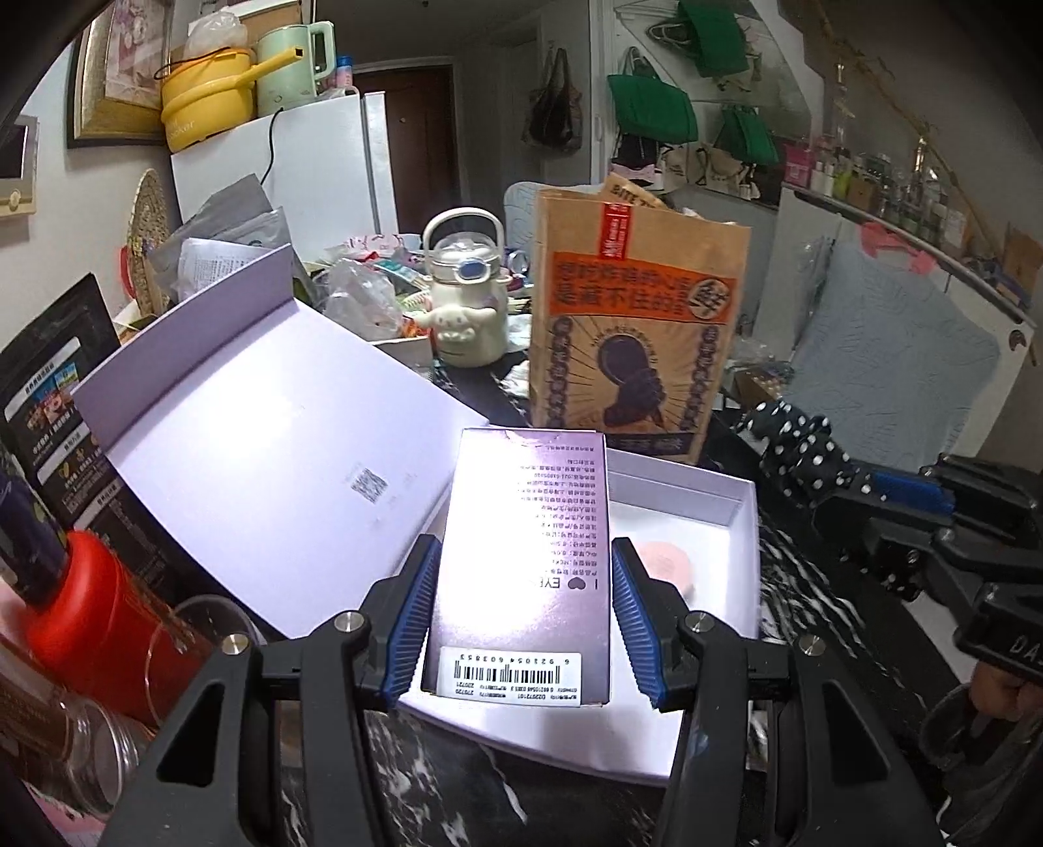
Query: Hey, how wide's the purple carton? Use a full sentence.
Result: Side to side, the width of the purple carton is about 4.8 cm.
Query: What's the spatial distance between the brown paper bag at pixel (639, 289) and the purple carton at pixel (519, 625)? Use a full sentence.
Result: In the real scene, the brown paper bag at pixel (639, 289) and the purple carton at pixel (519, 625) are separated by 22.9 cm, point to point.
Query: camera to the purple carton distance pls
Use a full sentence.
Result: The purple carton appears at a camera distance of 9.9 cm.
